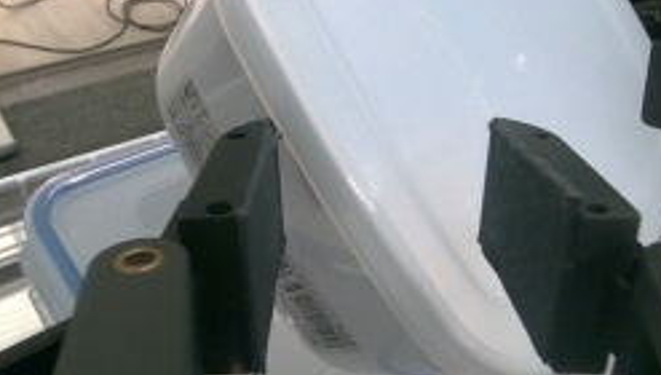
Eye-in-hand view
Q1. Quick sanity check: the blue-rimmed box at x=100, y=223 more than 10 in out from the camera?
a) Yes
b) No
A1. b

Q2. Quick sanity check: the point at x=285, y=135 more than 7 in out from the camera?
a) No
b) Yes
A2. a

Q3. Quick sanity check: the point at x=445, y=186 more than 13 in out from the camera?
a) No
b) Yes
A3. a

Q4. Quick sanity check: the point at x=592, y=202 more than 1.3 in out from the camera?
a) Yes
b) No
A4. a

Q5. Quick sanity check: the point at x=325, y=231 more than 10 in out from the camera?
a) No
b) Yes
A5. a

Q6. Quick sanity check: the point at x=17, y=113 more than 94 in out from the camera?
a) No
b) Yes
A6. a

